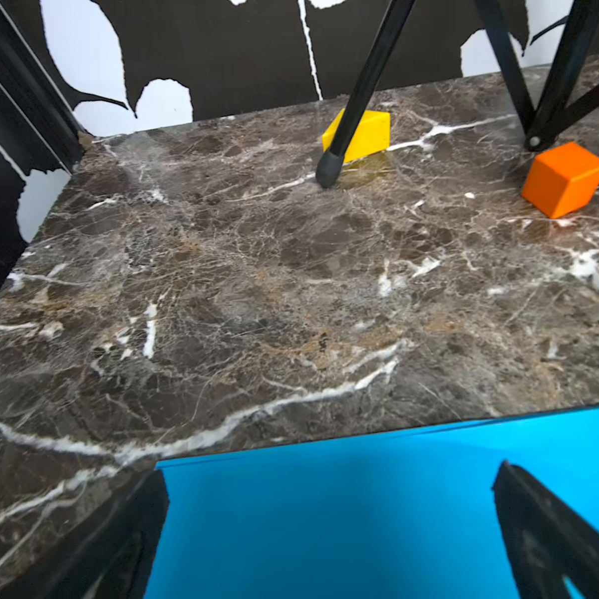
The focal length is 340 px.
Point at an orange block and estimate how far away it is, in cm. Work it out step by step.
Position in the image: (568, 171)
Edges: (533, 163), (591, 197)
Size in pixels = √((591 − 533)² + (197 − 163)²) = 67 px
Physical size ≈ 4.2 cm
Distance from the camera = focal length × physical size ÷ size in pixels = 340 × 4.2 ÷ 67 = 21.3 cm
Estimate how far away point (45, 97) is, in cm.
35.6
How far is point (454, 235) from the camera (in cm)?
22.6
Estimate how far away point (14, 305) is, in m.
0.243
